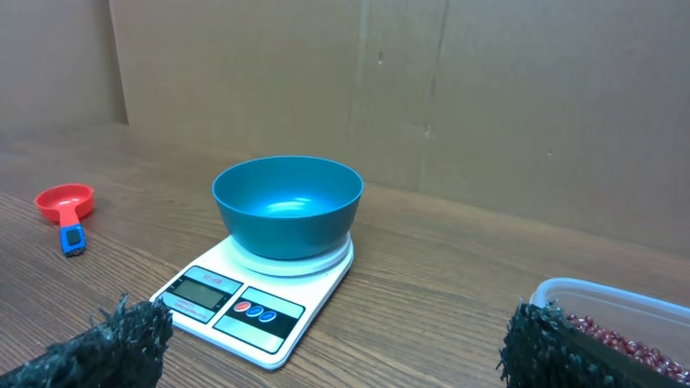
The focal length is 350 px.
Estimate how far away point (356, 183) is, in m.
0.412
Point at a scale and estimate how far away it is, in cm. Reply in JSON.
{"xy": [245, 300], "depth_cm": 33.7}
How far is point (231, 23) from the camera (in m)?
0.699
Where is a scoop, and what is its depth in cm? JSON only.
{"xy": [63, 203], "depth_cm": 50.6}
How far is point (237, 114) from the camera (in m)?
0.770
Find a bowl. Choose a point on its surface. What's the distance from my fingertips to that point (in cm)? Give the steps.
Where the fingertips would meet: pixel (341, 321), depth ≈ 9.5 cm
Bowl: pixel (286, 195), depth ≈ 47.0 cm
Forward = object depth − fingertip depth = 47.0 − 9.5 = 37.5 cm
Right of the fingertips ≈ -7.5 cm
Down from the fingertips ≈ -3.1 cm
Total distance = √(forward² + right² + down²) = √(37.5² + (-7.5)² + (-3.1)²) = 38.4 cm
